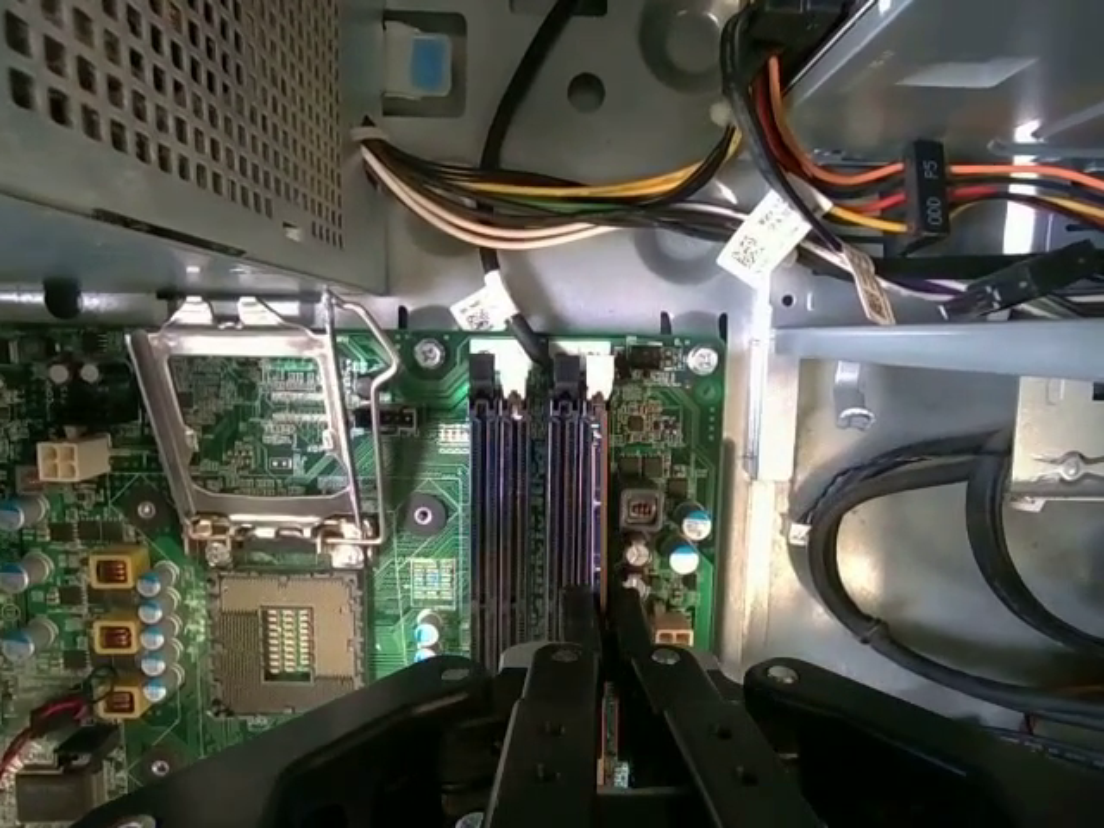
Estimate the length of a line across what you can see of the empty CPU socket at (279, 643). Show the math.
True span ~ 4.1 cm
Opposite edges: (214, 643), (361, 643)
Apparent span = 361 - 214 = 147 px
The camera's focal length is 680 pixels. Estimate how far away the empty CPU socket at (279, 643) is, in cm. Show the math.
Distance = focal length * true span / apparent span = 680 * 4.1 / 147 = 19.0 cm
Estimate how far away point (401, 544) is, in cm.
18.6
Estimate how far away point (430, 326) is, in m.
0.188
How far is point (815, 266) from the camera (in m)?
0.174
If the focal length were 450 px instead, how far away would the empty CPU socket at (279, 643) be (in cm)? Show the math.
Distance = focal length * true span / apparent span = 450 * 4.1 / 147 = 12.6 cm
